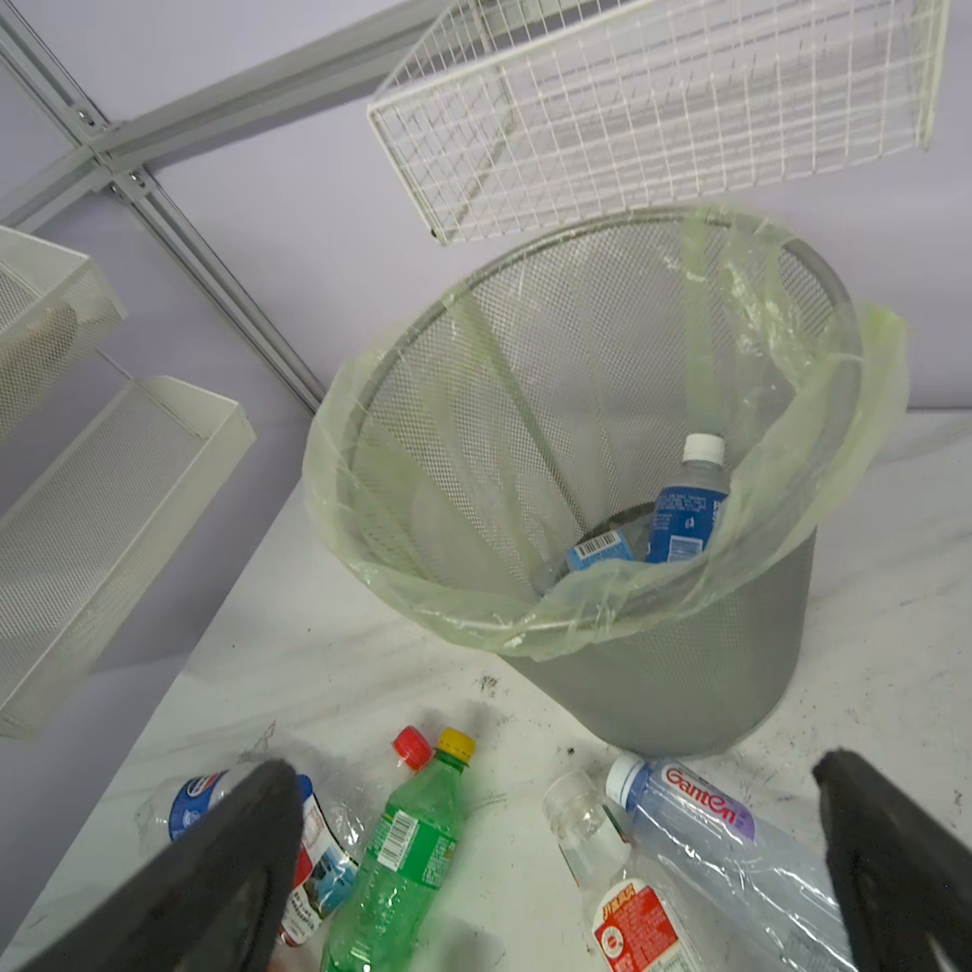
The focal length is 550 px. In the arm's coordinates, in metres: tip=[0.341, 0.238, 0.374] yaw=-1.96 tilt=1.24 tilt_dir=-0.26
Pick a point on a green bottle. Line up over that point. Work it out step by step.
Green bottle: pixel (412, 845)
Where the gripper would land: (754, 944)
Gap right in the picture: about -0.216 m
Gap up in the picture: about 0.056 m
Picture right, in the arm's axes = (cos(yaw), sin(yaw)) = (cos(-1.96), sin(-1.96)) = (-0.379, -0.925)
Picture up, in the arm's axes = (-sin(yaw), cos(yaw)) = (0.925, -0.379)
Move = gap right * picture right + gap up * picture up = -0.216 * (-0.379, -0.925) + 0.056 * (0.925, -0.379) = (0.134, 0.179) m
Target = tip + move = (0.341, 0.238) + (0.134, 0.179) = (0.475, 0.417) m
Distance to move = sqrt(0.134^2 + 0.179^2) = 0.224 m
Already lined up (within 0.02 m)? 0.224 >= 0.02, so no
